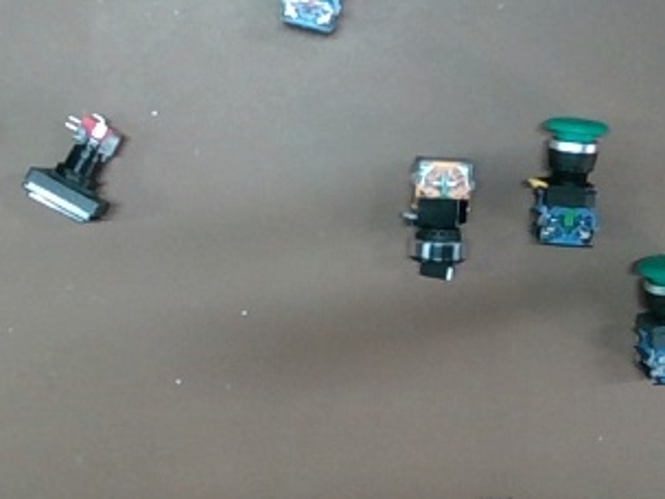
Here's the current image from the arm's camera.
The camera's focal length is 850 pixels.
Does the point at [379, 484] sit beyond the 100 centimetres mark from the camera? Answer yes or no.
no
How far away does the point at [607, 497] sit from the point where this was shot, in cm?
59.8 centimetres
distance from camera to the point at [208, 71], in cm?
54.0 centimetres
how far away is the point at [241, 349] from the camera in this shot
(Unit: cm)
57.8 centimetres
